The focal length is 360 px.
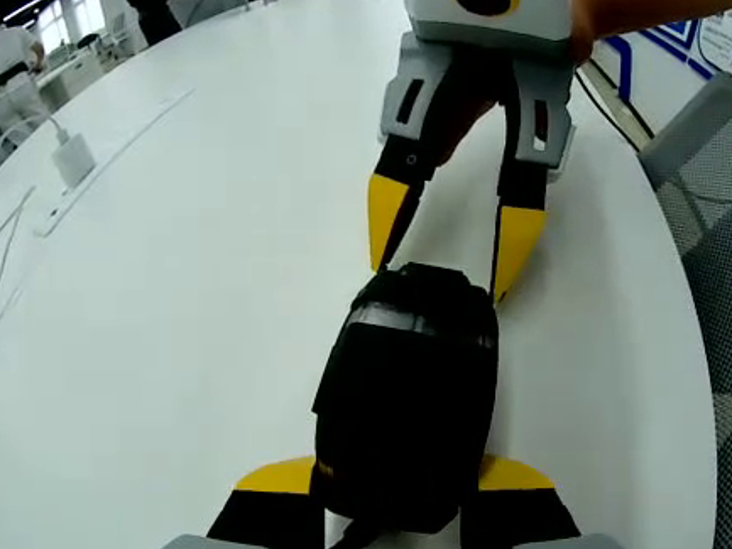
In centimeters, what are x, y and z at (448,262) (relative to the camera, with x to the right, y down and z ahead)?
(4.9, -0.7, 20.9)

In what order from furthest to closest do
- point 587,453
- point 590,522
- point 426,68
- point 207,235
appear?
point 207,235, point 426,68, point 587,453, point 590,522

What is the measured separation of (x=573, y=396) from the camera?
15.1 cm

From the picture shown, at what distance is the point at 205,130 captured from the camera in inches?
13.56

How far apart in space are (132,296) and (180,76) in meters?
0.513

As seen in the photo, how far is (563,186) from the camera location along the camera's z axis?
0.254 meters

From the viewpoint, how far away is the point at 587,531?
0.108m

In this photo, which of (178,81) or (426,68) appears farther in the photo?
(178,81)

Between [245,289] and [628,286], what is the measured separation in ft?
0.800

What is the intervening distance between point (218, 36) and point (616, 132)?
2.968 ft

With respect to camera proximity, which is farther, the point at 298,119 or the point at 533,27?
the point at 298,119

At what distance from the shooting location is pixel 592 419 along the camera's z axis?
14.2 centimetres

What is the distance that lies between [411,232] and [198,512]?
0.661 ft

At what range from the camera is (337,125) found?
0.320 m

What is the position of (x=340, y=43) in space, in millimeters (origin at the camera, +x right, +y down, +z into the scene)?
(-55, -401, 527)

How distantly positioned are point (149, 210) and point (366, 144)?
19.6 cm

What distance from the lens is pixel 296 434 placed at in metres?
0.152

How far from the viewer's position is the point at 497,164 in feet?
0.891

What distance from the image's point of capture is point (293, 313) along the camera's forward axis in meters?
0.193

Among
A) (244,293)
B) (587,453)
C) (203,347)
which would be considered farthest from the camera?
(244,293)

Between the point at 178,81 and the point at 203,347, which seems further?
the point at 178,81

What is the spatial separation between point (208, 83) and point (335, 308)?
463 mm

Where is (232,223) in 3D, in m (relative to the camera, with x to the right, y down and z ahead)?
(-0.096, -0.037, 0.242)
